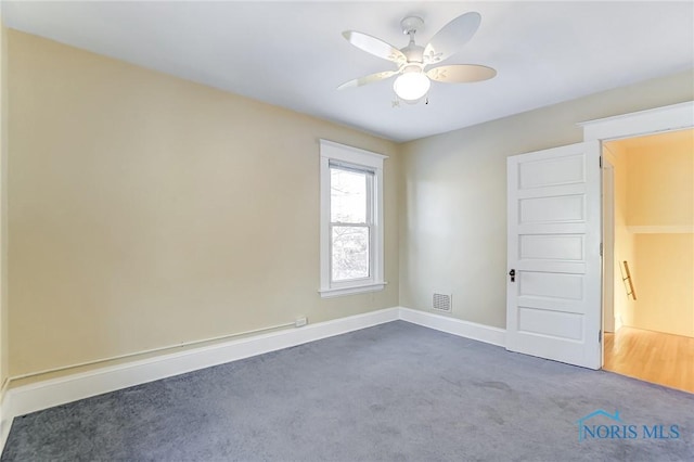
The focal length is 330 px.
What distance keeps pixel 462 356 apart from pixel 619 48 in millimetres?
2980

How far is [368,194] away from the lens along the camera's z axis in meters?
4.73

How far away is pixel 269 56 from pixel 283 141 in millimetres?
1181

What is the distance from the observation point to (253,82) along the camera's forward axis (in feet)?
10.1

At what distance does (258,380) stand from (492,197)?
10.7ft

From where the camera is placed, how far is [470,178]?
13.9ft

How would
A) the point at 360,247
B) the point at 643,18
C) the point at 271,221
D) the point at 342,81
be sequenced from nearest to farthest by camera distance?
the point at 643,18 < the point at 342,81 < the point at 271,221 < the point at 360,247

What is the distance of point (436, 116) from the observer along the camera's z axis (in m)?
3.89

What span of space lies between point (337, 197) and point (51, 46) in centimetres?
296

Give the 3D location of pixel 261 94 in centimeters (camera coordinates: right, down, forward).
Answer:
(-87, -139, 335)

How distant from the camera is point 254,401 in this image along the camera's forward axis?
2467 millimetres

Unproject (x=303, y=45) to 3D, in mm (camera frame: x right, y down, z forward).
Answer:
(-325, -1378, 2436)

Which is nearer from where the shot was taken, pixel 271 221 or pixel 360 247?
pixel 271 221

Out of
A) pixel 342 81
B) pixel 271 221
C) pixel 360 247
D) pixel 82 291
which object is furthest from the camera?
pixel 360 247

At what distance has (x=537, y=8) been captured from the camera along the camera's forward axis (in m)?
2.04

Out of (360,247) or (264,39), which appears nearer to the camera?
(264,39)

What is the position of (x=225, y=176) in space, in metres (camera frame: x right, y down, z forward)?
(-1.22, -0.55, 3.28)

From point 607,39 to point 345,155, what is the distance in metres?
2.73

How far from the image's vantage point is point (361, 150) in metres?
4.47

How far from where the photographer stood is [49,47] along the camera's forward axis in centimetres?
242

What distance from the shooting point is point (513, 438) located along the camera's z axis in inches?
80.2

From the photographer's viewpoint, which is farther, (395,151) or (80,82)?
(395,151)

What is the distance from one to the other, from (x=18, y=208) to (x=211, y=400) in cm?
193
